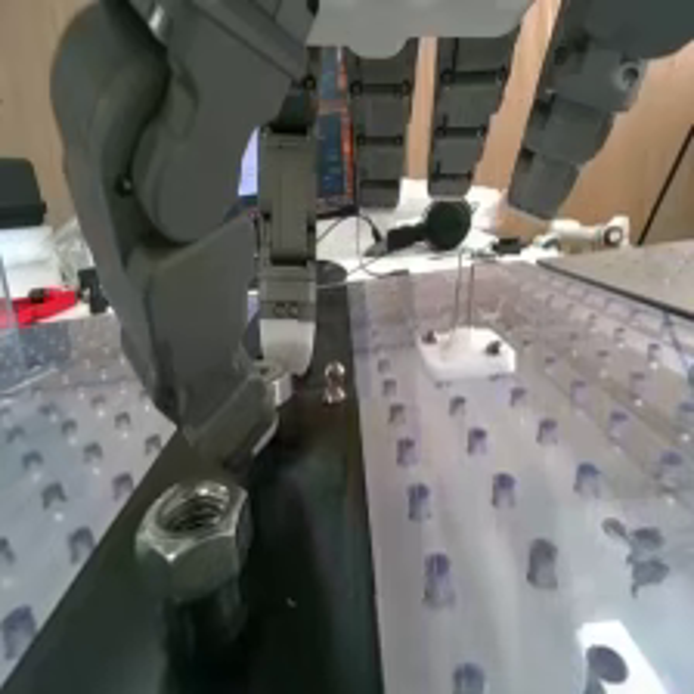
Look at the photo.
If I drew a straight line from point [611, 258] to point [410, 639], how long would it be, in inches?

15.4 in

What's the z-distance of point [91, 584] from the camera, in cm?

9.3 cm

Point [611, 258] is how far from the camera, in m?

0.385 m

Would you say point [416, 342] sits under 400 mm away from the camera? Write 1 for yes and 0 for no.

1

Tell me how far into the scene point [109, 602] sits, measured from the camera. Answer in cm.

8.7 cm

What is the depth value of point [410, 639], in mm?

84 mm

